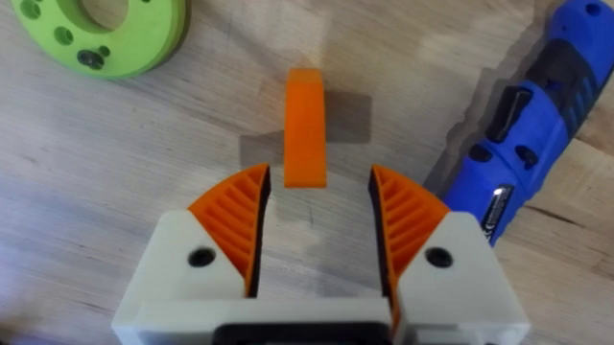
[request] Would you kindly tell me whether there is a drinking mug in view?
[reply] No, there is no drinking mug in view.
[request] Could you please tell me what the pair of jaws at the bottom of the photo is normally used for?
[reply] They are normally used for grasping and holding objects.
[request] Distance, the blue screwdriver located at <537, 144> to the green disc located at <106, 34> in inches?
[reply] 10.3 inches.
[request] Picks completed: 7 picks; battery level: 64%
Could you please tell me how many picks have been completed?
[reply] 7 picks
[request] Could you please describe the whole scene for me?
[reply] A gripper with two ribbed fingers is poised over a wooden surface, with an upright orange block between its fingertips. A round green part with holes sits at the upper left, and a blue handheld tool lies along the right side.
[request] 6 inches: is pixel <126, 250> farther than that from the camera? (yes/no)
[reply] Yes.
